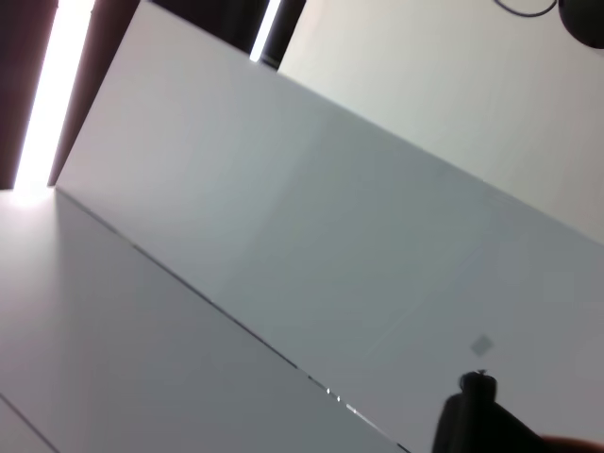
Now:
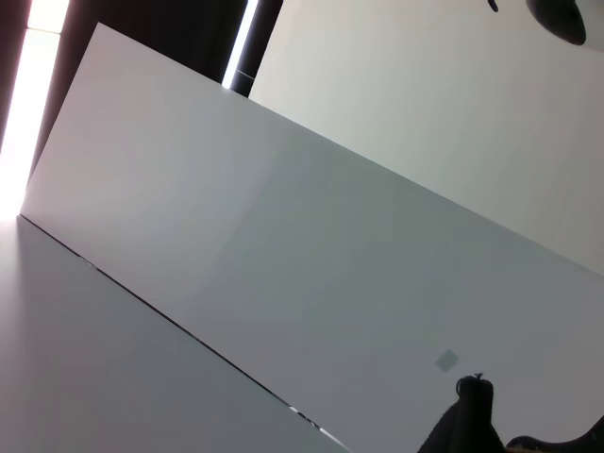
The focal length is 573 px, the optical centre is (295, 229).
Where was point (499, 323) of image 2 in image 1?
[535, 310]
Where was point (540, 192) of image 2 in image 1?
[566, 188]
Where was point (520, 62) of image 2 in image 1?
[552, 56]
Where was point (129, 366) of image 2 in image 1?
[165, 338]
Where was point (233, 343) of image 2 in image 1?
[265, 321]
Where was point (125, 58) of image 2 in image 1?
[168, 36]
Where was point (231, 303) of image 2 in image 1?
[265, 282]
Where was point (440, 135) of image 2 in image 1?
[467, 126]
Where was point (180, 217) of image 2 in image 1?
[217, 195]
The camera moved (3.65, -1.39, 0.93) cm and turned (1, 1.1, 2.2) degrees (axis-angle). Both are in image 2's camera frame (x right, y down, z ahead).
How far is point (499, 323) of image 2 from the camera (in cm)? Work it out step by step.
In image 1: (535, 310)
Lens distortion: small
Without the rotation = (535, 310) rotated by (-1, -1.1, -2.2) degrees = (526, 311)
Shift in x = 526 - 499 = 27 px
Pixels from centre = 526 - 295 = 231 px
Depth = (focal length · move right - pixels from centre · move ahead) / shift = (573 · 3.65 - 231 · 0.93) / 27 = (2091.45 - 214.83) / 27 = 1876.62 / 27 = 69.5 cm
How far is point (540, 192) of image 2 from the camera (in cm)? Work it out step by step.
In image 1: (566, 188)
Lens distortion: small
Without the rotation = (566, 188) rotated by (-1, -1.1, -2.2) degrees = (551, 188)
Shift in x = 551 - 540 = 11 px
Pixels from centre = 551 - 295 = 256 px
Depth = (focal length · move right - pixels from centre · move ahead) / shift = (573 · 3.65 - 256 · 0.93) / 11 = (2091.45 - 238.08) / 11 = 1853.37 / 11 = 168.5 cm
